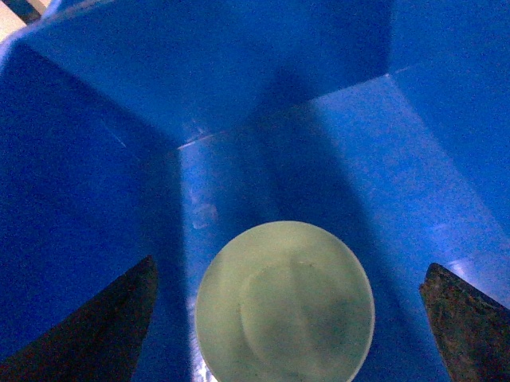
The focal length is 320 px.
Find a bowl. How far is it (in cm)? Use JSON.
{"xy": [284, 306], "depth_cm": 25.6}
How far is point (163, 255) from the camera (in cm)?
31.7
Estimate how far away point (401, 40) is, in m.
0.305
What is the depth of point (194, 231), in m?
0.326
